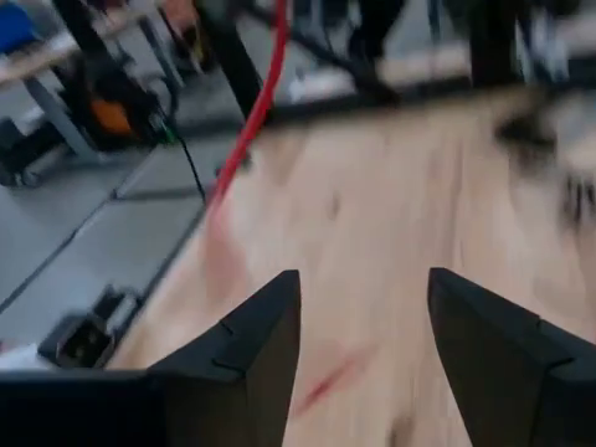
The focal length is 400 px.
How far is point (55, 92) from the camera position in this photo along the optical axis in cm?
292.7

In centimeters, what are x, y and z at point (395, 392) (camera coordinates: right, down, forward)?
(6.7, 11.7, 27.4)

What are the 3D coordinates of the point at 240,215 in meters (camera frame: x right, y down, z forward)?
(-0.071, -0.010, 0.510)

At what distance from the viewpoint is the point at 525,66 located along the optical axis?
0.502 m

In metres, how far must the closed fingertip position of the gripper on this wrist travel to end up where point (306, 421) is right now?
0.212

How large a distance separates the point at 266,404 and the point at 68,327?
35.9 centimetres

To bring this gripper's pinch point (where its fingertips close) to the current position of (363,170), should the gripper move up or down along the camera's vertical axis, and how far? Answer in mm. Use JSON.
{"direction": "up", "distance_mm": 83}

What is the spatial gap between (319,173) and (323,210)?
0.081 metres

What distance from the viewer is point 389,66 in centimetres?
70.2

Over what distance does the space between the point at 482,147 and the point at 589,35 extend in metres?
0.289

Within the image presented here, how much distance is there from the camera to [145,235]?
2.128m

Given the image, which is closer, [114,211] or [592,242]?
[592,242]

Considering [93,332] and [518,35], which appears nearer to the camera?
[93,332]

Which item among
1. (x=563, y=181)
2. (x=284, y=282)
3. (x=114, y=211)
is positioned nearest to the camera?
(x=284, y=282)

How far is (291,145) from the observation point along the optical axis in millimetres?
608

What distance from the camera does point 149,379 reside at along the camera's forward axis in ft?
0.121

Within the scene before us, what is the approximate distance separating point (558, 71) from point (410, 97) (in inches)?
7.25

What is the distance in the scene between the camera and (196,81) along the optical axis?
12.689 ft

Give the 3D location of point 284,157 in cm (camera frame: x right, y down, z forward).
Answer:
(-1.8, -9.6, 58.6)

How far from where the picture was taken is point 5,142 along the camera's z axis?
3.134m

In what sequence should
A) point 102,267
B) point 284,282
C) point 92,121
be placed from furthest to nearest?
point 92,121 → point 102,267 → point 284,282

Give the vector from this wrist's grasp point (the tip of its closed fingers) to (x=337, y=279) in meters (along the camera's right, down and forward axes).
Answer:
(0.019, 0.035, 0.264)

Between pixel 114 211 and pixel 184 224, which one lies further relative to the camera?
pixel 114 211

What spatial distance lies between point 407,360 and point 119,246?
6.850ft

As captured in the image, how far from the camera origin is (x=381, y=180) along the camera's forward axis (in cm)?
46.5

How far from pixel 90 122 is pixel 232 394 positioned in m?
3.433

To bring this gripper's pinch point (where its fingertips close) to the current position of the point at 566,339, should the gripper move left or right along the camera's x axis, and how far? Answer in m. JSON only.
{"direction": "right", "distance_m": 0.027}
